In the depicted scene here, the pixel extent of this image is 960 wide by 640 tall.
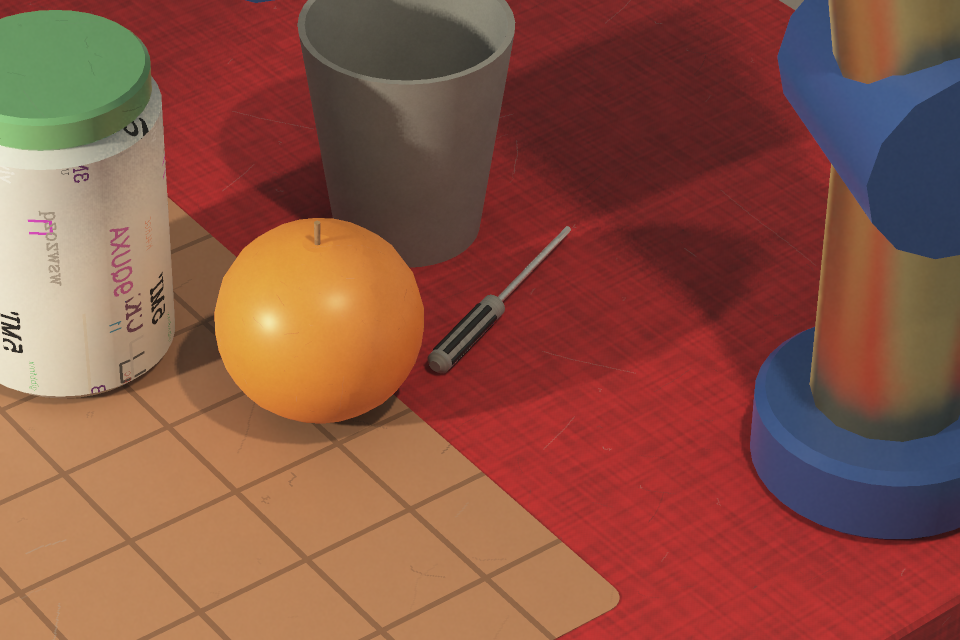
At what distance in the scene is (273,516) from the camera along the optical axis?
124.3cm

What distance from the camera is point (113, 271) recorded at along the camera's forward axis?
1260mm

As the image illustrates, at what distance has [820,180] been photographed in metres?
1.43

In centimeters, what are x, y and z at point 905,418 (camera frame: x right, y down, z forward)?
(16.3, 3.8, 122.2)

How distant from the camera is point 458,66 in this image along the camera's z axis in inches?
54.33

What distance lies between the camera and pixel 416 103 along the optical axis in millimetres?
1303

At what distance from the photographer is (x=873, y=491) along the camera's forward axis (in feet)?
3.99

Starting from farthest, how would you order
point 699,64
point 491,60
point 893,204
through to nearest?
point 699,64 > point 491,60 > point 893,204

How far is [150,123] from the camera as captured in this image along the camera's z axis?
124.3 cm

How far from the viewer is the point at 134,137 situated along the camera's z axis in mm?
1235

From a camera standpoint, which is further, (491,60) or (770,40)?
(770,40)

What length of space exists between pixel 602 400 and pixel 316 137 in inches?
8.78

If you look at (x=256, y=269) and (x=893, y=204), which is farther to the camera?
(x=256, y=269)

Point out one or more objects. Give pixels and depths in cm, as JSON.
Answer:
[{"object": "screwdriver", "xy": [480, 319], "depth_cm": 132.6}]

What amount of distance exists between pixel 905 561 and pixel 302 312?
0.826 feet

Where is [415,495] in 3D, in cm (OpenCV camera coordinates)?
(-2.5, 6.9, 125.3)

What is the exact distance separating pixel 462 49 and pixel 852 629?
1.076 feet

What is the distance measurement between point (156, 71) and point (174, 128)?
0.157 ft
